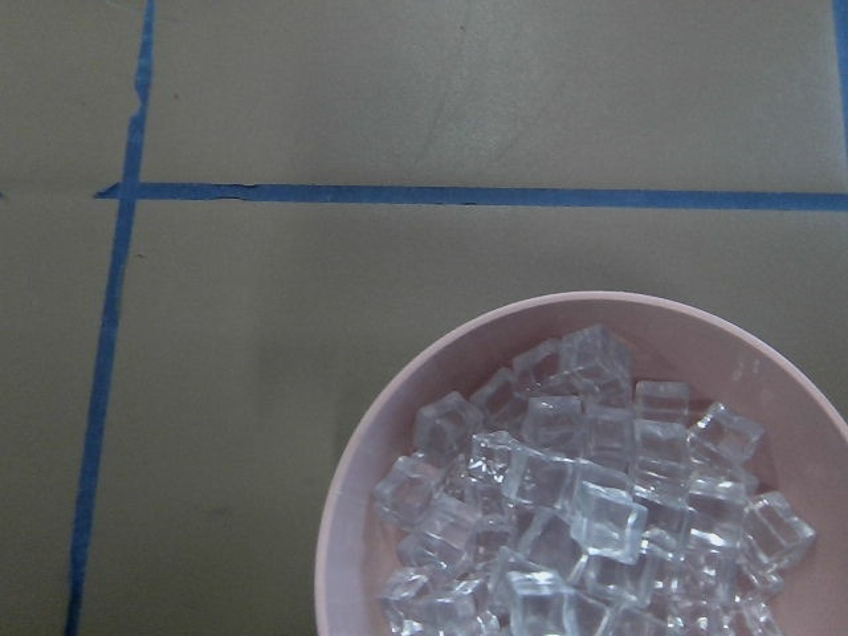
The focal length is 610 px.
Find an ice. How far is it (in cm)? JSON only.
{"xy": [404, 493], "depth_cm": 26.4}
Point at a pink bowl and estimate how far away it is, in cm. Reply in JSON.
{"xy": [681, 343], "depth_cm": 24.9}
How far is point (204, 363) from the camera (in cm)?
32.8
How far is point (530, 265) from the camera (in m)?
0.333
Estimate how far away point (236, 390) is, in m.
0.326
